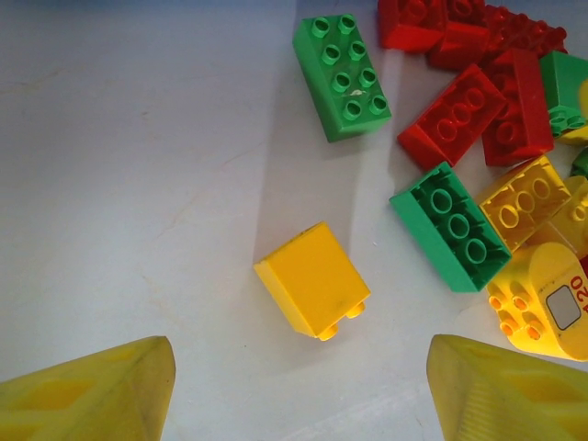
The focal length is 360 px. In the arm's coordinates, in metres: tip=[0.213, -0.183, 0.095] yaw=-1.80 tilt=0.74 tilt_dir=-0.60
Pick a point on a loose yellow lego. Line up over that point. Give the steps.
Loose yellow lego: pixel (312, 278)
Spot straight below the gripper: (246, 332)
Gap right in the picture ≈ 0.022 m
Gap up in the picture ≈ 0.024 m
Picture right, in the arm's axes = (cos(yaw), sin(yaw)) = (cos(-1.80), sin(-1.80)) = (-0.227, -0.974)
Picture up, in the arm's axes = (-sin(yaw), cos(yaw)) = (0.974, -0.227)
Move = gap right × picture right + gap up × picture up = 0.022 × (-0.227, -0.974) + 0.024 × (0.974, -0.227) = (0.018, -0.027) m
Goal = tip + move = (0.213, -0.183) + (0.018, -0.027) = (0.231, -0.210) m
Length of the move = √(0.018² + (-0.027)²) = 0.032 m
Lined up to begin with (within 0.02 m)? 0.032 ≥ 0.02, so no
